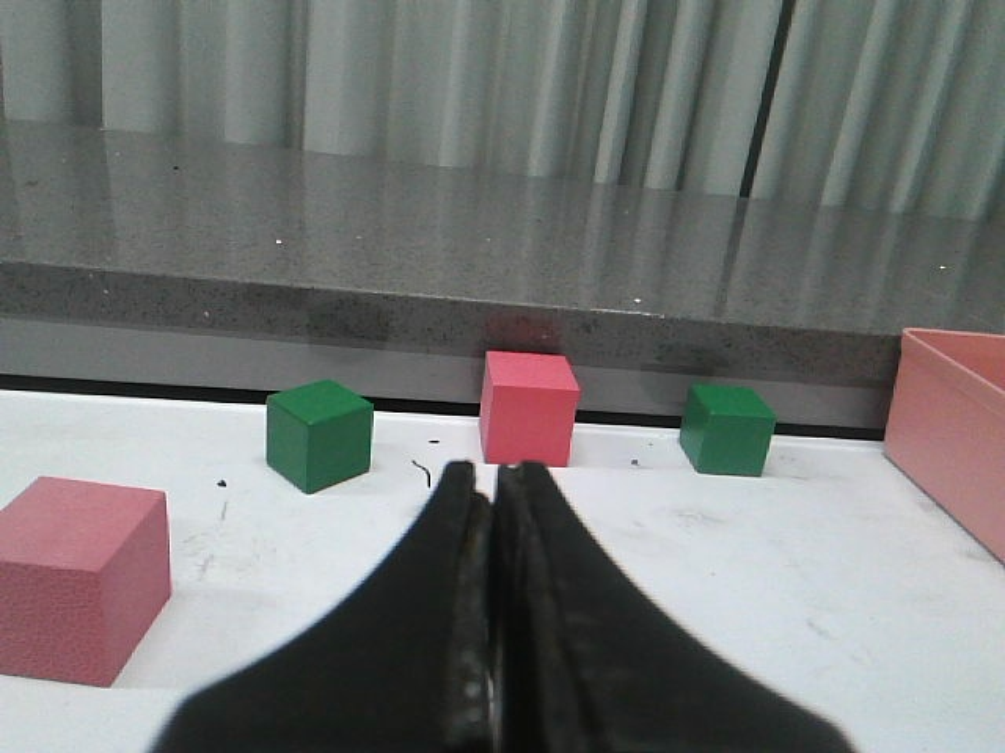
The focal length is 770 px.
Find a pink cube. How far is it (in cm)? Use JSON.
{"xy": [85, 571], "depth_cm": 30.2}
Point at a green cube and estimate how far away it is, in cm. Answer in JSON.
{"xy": [319, 424], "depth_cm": 45.7}
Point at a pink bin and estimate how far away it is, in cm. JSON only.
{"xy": [947, 411], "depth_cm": 53.4}
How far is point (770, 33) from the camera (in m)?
1.12
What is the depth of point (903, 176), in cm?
121.0
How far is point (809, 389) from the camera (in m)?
0.61
